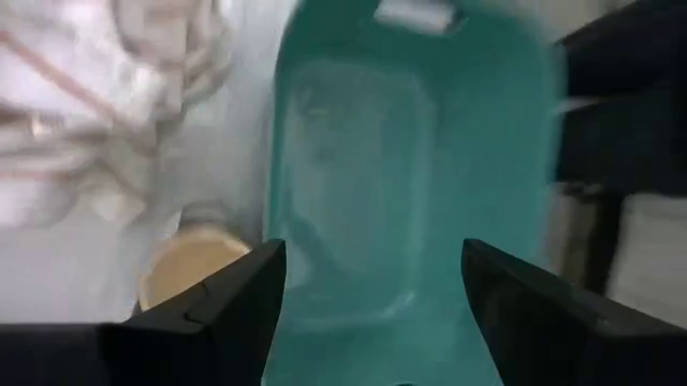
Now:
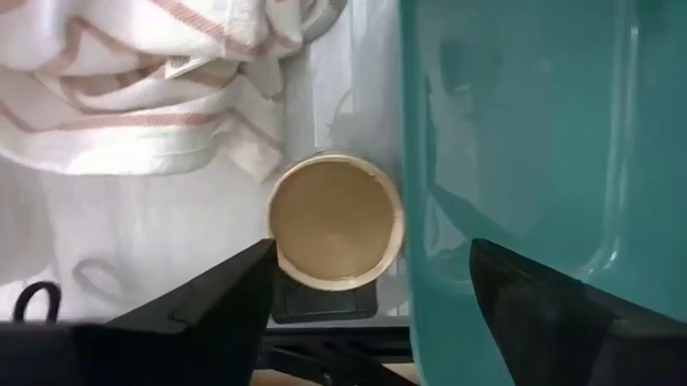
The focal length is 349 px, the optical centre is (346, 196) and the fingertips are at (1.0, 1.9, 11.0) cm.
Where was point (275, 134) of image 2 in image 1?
[142, 185]
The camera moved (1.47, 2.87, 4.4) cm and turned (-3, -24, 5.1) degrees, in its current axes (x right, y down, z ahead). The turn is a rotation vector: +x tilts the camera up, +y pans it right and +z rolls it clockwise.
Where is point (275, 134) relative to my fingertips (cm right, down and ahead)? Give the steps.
Same point in image 1: (142, 185)
Lens distortion: small
Without the rotation = (142, 185) rotated by (3, 24, -5.1) degrees = (306, 179)
Disparity in y = 179 - 134 = 45 px
Pixels from centre = 179 - 196 = -17 px
Depth = (focal length * move down - pixels from centre * move ahead) / disparity = (349 * 2.87 - (-17) * 4.4) / 45 = (1001.63 - (-74.8)) / 45 = 1076.43 / 45 = 23.9 cm
Right of the camera = (x - centre x) * depth / focal length = (275 - 346) * 23.9 / 349 = -4.9 cm
Down from the camera = (y - centre y) * depth / focal length = (134 - 196) * 23.9 / 349 = -4.2 cm
Offset = (right, down, depth) - fingertips = (-4.9, -4.2, 23.9) - (1.0, 1.9, 11.0) = (-5.9, -6.1, 12.9) cm
If I closed now, would that point be between the fingertips? no
